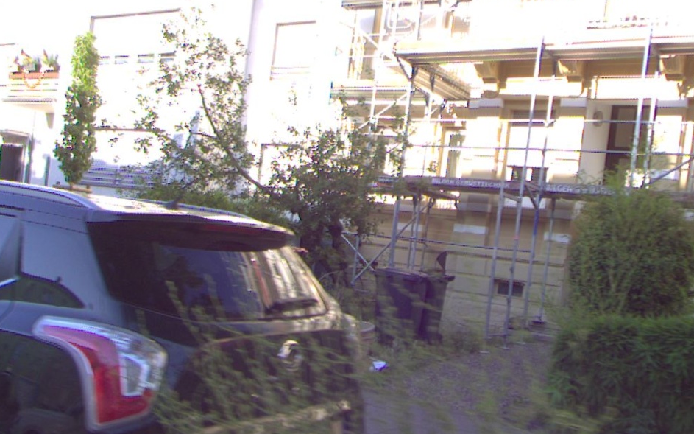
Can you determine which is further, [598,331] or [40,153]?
[40,153]

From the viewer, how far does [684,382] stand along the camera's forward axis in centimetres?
570

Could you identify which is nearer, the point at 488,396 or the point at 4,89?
the point at 488,396

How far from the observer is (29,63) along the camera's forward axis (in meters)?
21.8

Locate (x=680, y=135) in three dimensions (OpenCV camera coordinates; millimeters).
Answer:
(5320, -1240, 11421)

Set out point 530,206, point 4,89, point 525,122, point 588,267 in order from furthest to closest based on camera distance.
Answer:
point 4,89, point 530,206, point 525,122, point 588,267

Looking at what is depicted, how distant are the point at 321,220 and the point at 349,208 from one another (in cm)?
47

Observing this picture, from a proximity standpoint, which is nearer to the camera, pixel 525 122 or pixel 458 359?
pixel 458 359

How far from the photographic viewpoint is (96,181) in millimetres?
19999

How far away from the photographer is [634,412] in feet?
19.3

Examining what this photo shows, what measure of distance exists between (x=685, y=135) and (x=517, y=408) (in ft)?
21.8

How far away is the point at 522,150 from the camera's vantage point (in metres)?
13.2

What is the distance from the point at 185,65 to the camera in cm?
918

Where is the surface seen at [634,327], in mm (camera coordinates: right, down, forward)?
(2523, 931, 6199)

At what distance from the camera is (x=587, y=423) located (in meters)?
6.11

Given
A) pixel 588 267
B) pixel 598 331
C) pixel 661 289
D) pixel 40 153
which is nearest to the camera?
pixel 598 331

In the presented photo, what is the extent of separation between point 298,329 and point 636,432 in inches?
162

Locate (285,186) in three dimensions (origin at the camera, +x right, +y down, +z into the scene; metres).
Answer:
(-0.86, -0.41, 10.43)

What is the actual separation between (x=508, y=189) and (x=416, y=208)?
416 centimetres

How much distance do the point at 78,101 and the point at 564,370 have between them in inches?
495

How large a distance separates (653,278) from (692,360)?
1.62 m

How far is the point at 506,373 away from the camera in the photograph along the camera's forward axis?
28.8 ft

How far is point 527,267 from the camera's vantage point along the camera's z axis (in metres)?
12.5
